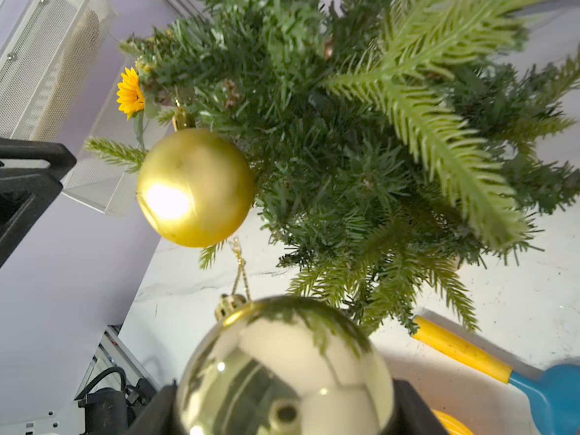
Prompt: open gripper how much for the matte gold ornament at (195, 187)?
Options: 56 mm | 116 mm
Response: 56 mm

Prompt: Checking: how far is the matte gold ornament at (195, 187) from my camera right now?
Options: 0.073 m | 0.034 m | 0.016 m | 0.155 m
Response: 0.155 m

